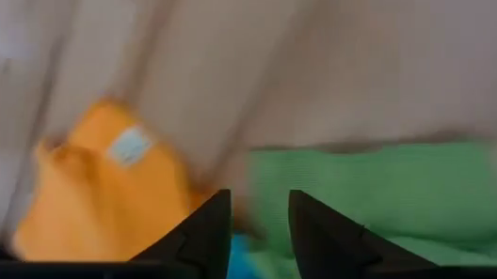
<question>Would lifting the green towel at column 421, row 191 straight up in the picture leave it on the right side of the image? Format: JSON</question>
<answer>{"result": "yes"}</answer>
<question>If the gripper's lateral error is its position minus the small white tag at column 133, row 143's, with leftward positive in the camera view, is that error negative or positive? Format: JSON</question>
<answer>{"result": "negative"}</answer>
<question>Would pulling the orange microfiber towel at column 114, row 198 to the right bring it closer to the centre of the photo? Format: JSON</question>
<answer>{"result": "yes"}</answer>
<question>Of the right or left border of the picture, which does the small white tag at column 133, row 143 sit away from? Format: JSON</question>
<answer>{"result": "right"}</answer>
